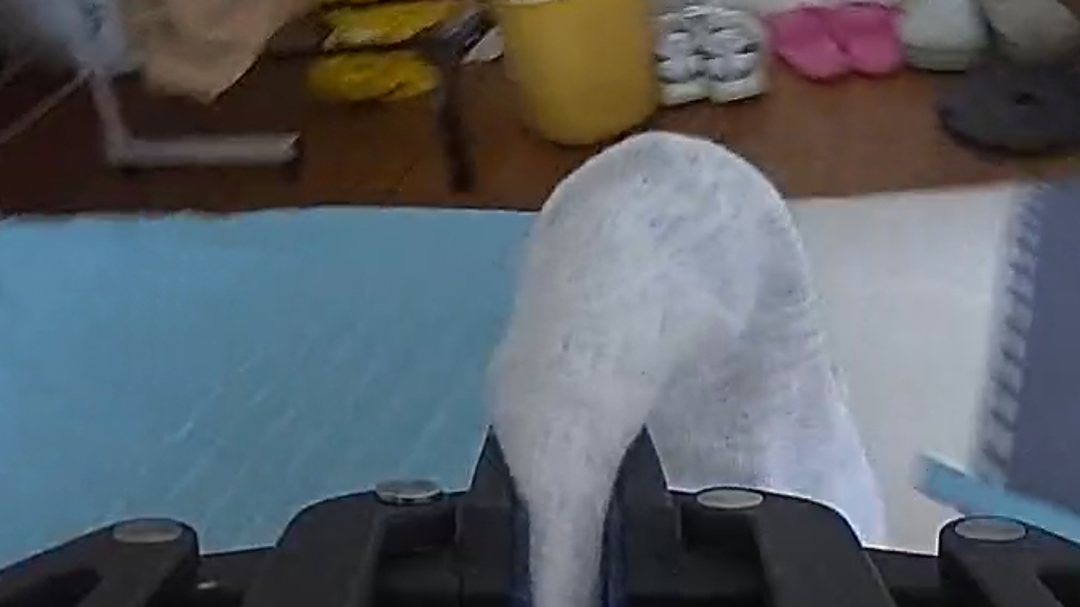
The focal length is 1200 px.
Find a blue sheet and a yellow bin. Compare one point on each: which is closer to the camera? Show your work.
Blue sheet: pixel (69, 377), depth ≈ 55.2 cm
Yellow bin: pixel (576, 52), depth ≈ 157.5 cm
Comparison: 55.2 < 157.5
Closer to the camera: blue sheet
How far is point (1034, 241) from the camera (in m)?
0.465
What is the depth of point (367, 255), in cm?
59.2
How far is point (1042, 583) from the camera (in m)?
0.081
